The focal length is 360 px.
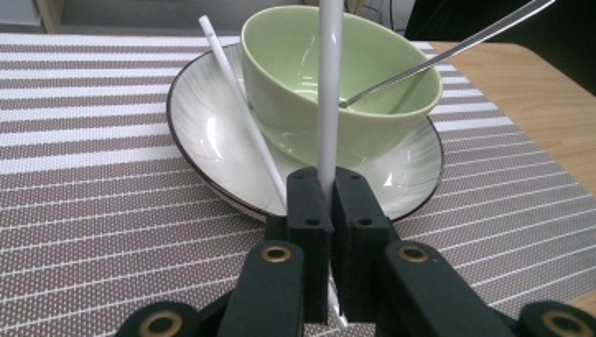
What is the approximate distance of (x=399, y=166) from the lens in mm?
248

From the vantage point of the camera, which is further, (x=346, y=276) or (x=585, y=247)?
(x=585, y=247)

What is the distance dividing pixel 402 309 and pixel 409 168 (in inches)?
7.51

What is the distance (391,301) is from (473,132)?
288mm

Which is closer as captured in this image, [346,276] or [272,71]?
[346,276]

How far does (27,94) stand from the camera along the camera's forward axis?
0.234 meters

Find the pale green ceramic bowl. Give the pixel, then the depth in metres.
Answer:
[300,64], 0.260 metres

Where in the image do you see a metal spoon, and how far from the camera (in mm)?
(466,41), 224 mm

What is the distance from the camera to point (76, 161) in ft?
0.674

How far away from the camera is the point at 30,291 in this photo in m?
0.153

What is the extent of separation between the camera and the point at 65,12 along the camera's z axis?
136.0 cm

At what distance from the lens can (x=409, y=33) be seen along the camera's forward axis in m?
1.380

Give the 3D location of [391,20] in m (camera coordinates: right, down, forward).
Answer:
(0.429, -0.686, 1.682)

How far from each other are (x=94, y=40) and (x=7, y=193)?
0.163m

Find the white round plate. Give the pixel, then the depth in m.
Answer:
[209, 129], 0.237 m

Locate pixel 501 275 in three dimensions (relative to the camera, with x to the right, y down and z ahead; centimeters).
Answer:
(12.4, 6.5, 21.8)

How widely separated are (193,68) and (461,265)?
0.700 feet

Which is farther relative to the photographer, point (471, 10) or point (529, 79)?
point (471, 10)

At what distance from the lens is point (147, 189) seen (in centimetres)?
20.4

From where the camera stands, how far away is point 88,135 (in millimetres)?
221
